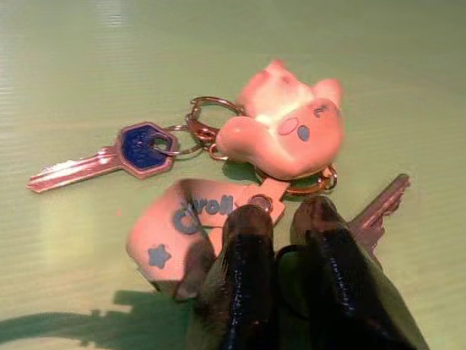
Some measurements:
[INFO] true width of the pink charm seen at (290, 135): 4.1 cm
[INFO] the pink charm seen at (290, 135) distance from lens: 11.6 cm
